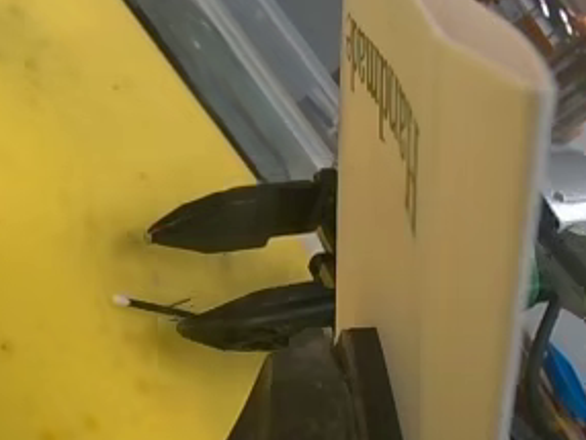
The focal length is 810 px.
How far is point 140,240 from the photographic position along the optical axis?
296 millimetres

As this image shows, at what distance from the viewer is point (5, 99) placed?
11.06 inches

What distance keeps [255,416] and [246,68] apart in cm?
40.1

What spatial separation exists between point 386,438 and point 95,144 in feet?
0.869

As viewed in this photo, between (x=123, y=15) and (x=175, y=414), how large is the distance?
0.807ft

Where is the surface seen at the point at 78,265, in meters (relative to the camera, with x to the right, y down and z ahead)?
(-0.068, 0.014, 0.256)

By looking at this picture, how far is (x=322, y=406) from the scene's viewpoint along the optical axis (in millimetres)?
69

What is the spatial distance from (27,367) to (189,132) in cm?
21.2

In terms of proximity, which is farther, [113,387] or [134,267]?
[134,267]

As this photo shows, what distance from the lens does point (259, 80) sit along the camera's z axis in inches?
18.06

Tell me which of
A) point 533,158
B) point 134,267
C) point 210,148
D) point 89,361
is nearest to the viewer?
point 533,158

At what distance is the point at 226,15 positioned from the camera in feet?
1.507

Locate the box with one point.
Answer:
(439, 308)

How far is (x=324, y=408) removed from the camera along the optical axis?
0.069m

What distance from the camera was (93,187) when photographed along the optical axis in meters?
0.292

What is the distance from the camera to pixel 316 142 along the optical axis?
472mm

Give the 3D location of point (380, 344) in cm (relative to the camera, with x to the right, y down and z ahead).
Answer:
(0.8, 1.2, 7.5)
